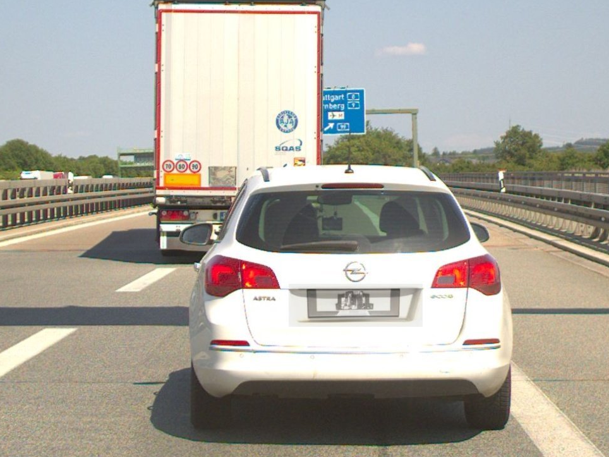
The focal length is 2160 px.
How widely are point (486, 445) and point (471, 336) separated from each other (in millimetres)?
609

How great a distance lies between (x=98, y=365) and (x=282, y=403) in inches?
217

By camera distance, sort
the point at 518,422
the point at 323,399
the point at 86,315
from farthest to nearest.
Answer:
1. the point at 86,315
2. the point at 518,422
3. the point at 323,399

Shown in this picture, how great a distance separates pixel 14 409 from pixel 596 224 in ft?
99.1

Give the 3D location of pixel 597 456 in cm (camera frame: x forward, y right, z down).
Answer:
(1109, 150, 115)

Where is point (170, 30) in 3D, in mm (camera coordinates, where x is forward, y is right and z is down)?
(31614, -1963, -2886)

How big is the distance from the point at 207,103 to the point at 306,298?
21.8m

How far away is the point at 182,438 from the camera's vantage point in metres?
11.6

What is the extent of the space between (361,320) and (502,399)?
0.79 meters

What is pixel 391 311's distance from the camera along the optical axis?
10.8 metres

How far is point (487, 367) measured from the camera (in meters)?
10.6

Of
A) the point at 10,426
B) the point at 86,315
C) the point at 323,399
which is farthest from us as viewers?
the point at 86,315

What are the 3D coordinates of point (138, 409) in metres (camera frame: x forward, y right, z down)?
(13.31, -1.02, 1.11)

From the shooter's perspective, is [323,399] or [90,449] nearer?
[323,399]

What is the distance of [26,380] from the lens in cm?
1483

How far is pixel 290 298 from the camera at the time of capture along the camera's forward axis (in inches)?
419

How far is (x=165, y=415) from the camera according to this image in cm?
1276

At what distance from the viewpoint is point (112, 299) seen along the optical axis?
76.7 feet

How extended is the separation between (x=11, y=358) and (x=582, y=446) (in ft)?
20.7

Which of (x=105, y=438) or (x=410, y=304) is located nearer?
(x=410, y=304)

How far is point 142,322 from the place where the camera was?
20.1 metres

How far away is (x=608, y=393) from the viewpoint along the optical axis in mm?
13991

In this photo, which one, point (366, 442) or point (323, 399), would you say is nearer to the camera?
point (323, 399)
